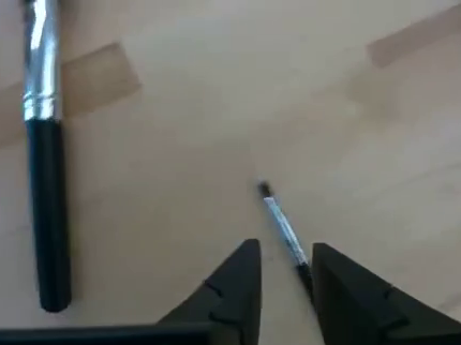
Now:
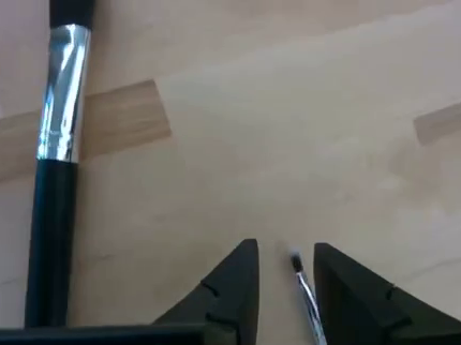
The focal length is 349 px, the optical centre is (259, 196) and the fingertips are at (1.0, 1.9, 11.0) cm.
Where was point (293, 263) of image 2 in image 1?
[262, 189]
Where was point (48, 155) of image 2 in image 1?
[35, 117]
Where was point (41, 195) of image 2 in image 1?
[33, 152]
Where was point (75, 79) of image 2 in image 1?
[49, 47]
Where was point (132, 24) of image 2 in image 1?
out of view
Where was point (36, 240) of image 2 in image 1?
[34, 193]
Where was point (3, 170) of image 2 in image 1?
[1, 136]
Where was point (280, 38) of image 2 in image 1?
out of view
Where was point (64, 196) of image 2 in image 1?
[53, 152]
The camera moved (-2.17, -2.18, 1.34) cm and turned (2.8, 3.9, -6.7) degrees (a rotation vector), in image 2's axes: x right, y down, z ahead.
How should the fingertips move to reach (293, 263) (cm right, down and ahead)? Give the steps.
In image 1: (262, 189)
Lens distortion: small
Corrected for the turn = (262, 189) rotated by (-2.8, -3.9, 6.7) degrees = (238, 205)
Shift in y = 205 - 263 = -58 px
Pixels from centre = 205 - 196 = 9 px
Depth = (focal length * move down - pixels from centre * move ahead) / shift = (349 * (-2.18) - 9 * 1.34) / (-58) = (-760.82 - 12.06) / (-58) = -772.88 / (-58) = 13.3 cm
Right of the camera = (x - centre x) * depth / focal length = (293 - 259) * 13.3 / 349 = 1.3 cm
Down from the camera = (y - centre y) * depth / focal length = (263 - 196) * 13.3 / 349 = 2.6 cm
From the fingertips = (right, down, depth) - fingertips = (1.3, 2.6, 13.3) - (1.0, 1.9, 11.0) = (0.3, 0.7, 2.3) cm
Between the fingers? no
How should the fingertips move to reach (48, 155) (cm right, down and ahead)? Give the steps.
In image 1: (35, 117)
Lens distortion: small
Corrected for the turn = (35, 117) rotated by (-2.8, -3.9, 6.7) degrees = (13, 104)
Shift in y = 104 - 155 = -51 px
Pixels from centre = 104 - 196 = -92 px
Depth = (focal length * move down - pixels from centre * move ahead) / shift = (349 * (-2.18) - (-92) * 1.34) / (-51) = (-760.82 - (-123.28)) / (-51) = -637.54 / (-51) = 12.5 cm
Right of the camera = (x - centre x) * depth / focal length = (48 - 259) * 12.5 / 349 = -7.6 cm
Down from the camera = (y - centre y) * depth / focal length = (155 - 196) * 12.5 / 349 = -1.5 cm
From the fingertips = (right, down, depth) - fingertips = (-7.6, -1.5, 12.5) - (1.0, 1.9, 11.0) = (-8.6, -3.4, 1.5) cm
Between the fingers? no
